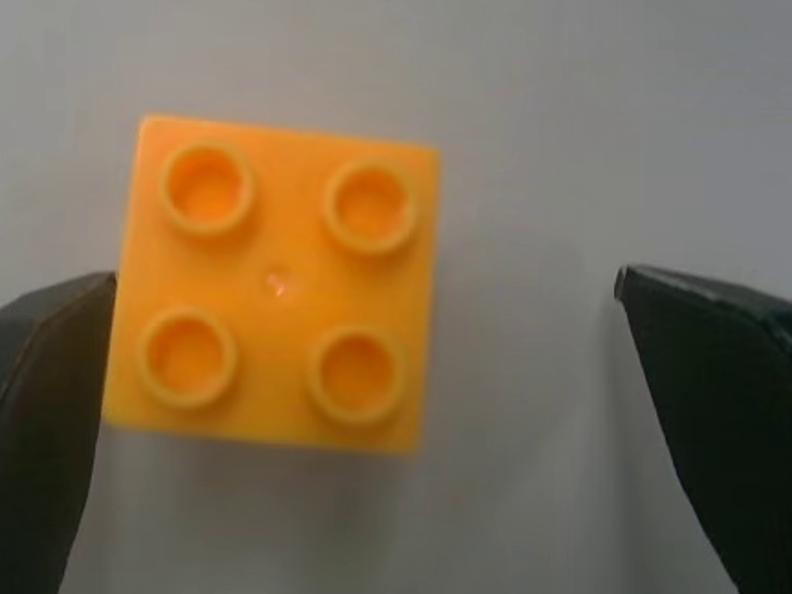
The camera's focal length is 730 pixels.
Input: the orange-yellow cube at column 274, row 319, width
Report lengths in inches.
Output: 1.3in
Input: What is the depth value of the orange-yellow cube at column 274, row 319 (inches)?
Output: 3.1in
